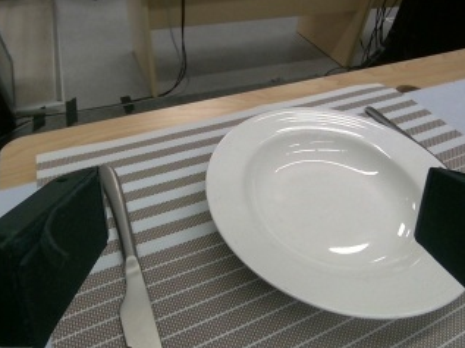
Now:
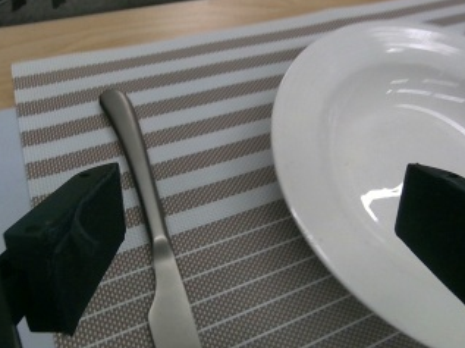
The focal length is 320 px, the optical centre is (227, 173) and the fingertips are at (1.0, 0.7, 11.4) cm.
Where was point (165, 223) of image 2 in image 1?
[135, 249]
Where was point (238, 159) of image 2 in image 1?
[191, 205]
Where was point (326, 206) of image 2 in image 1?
[244, 224]
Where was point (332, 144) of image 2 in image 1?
[255, 188]
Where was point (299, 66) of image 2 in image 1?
[229, 138]
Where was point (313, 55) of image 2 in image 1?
[238, 131]
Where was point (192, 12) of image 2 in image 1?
[166, 115]
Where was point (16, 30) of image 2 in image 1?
[41, 135]
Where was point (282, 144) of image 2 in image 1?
[213, 186]
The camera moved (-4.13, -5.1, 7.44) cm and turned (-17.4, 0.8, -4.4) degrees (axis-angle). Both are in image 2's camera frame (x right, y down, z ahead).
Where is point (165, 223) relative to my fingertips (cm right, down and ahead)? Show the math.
In image 1: (135, 249)
Lens distortion: small
With the camera's turn undone = (135, 249) rotated by (17.4, -0.8, 4.4) degrees = (130, 143)
Shift in y = 143 - 223 = -80 px
Pixels from centre = 143 - 173 = -30 px
Depth = (focal length · move down - pixels from centre · move ahead) / shift = (320 · (-5.1) - (-30) · 7.44) / (-80) = (-1632 - (-223.2)) / (-80) = -1408.8 / (-80) = 17.6 cm
Right of the camera = (x - centre x) · depth / focal length = (165 - 227) · 17.6 / 320 = -3.4 cm
Down from the camera = (y - centre y) · depth / focal length = (223 - 173) · 17.6 / 320 = 2.8 cm
From the fingertips = (right, down, depth) - fingertips = (-3.4, 2.8, 17.6) - (1.0, 0.7, 11.4) = (-4.4, 2.1, 6.2) cm
Is that point where the fingertips would close? no
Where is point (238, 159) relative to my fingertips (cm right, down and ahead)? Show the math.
In image 1: (191, 205)
Lens distortion: small
With the camera's turn undone = (191, 205) rotated by (17.4, -0.8, 4.4) degrees = (187, 104)
Shift in y = 104 - 159 = -55 px
Pixels from centre = 104 - 173 = -69 px
Depth = (focal length · move down - pixels from centre · move ahead) / shift = (320 · (-5.1) - (-69) · 7.44) / (-55) = (-1632 - (-513.36)) / (-55) = -1118.64 / (-55) = 20.3 cm
Right of the camera = (x - centre x) · depth / focal length = (238 - 227) · 20.3 / 320 = 0.7 cm
Down from the camera = (y - centre y) · depth / focal length = (159 - 173) · 20.3 / 320 = -0.9 cm
From the fingertips = (right, down, depth) - fingertips = (0.7, -0.9, 20.3) - (1.0, 0.7, 11.4) = (-0.3, -1.6, 8.9) cm
Is that point where the fingertips would close? no
